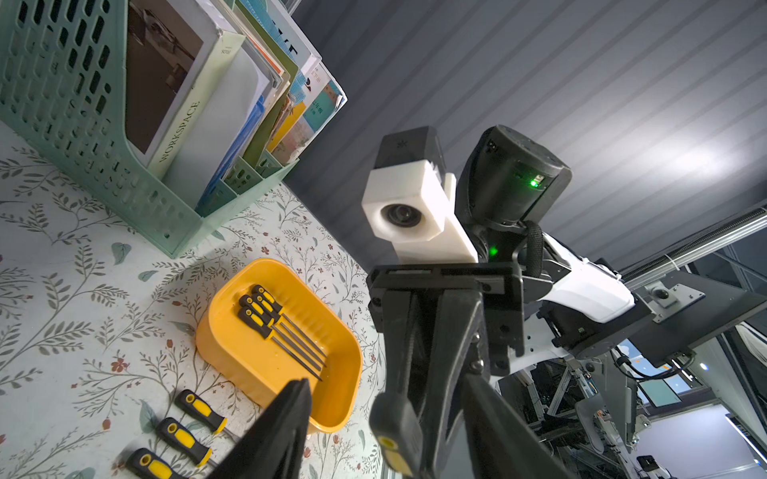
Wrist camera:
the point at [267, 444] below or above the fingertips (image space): below
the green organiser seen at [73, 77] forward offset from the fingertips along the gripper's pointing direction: 25.0 cm
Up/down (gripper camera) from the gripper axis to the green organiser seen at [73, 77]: up
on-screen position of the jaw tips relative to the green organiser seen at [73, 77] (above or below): below
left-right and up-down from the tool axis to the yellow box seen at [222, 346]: 18.1 cm left, 15.0 cm down
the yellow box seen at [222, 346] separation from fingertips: 28.2 cm
